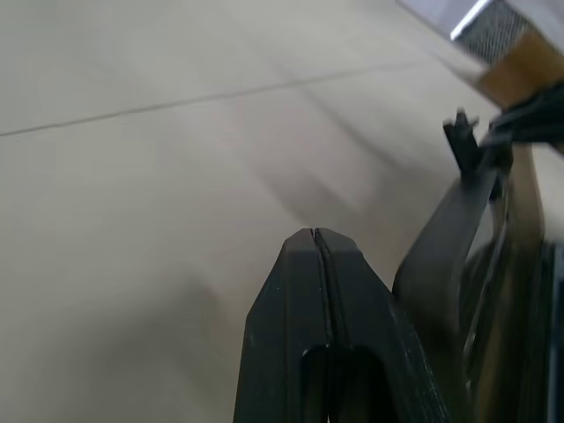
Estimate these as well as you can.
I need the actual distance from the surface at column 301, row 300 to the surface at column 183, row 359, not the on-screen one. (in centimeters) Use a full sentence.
The surface at column 301, row 300 and the surface at column 183, row 359 are 6.1 centimeters apart.

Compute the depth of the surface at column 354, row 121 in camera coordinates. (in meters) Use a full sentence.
The surface at column 354, row 121 appears at a camera distance of 0.254 meters.

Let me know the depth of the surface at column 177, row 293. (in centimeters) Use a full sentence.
The surface at column 177, row 293 is at a depth of 11.9 centimeters.

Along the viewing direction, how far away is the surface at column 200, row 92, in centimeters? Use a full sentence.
The surface at column 200, row 92 is at a depth of 20.0 centimeters.

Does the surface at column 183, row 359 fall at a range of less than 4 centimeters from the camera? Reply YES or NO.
NO

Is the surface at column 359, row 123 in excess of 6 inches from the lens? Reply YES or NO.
YES

